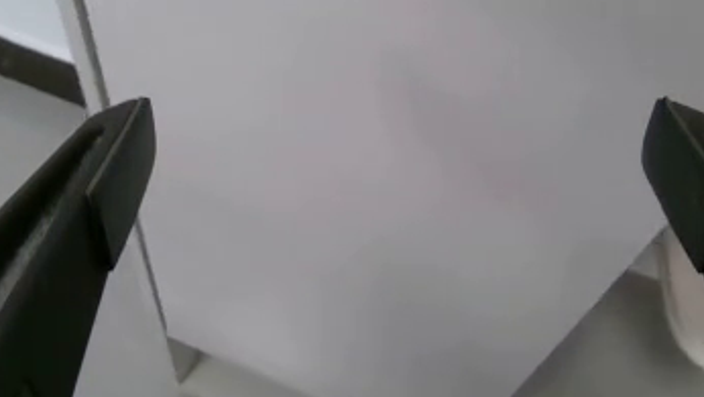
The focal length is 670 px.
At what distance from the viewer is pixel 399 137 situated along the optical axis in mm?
297

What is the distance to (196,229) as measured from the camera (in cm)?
42.8

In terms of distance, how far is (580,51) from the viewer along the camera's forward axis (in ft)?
0.758

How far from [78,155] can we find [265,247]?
0.315 m

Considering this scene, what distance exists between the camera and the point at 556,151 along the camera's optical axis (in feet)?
0.889

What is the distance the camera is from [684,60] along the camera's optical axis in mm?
220

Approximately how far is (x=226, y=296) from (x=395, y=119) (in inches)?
10.06

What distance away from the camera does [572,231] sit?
305 millimetres

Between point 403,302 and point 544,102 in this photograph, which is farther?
point 403,302

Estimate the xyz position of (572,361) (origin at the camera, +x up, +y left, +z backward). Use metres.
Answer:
(-0.151, -0.206, -0.626)

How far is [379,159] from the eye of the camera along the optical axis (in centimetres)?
31.4

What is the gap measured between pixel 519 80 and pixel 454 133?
4.2 cm

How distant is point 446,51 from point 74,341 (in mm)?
190

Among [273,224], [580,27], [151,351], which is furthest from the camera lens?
[151,351]

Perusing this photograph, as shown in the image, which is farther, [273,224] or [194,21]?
[273,224]

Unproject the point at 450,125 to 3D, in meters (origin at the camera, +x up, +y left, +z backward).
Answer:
(0.032, -0.042, -0.281)

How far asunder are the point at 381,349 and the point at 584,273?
0.189 m

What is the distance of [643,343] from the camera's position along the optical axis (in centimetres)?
63.9

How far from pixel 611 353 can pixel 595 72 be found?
468mm

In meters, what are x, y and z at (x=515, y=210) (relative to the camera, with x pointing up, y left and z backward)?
(-0.005, -0.076, -0.308)

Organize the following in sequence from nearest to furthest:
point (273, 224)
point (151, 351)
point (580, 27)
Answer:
point (580, 27) < point (273, 224) < point (151, 351)

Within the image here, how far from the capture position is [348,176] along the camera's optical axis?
1.090ft

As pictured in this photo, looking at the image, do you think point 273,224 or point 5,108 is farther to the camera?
point 5,108
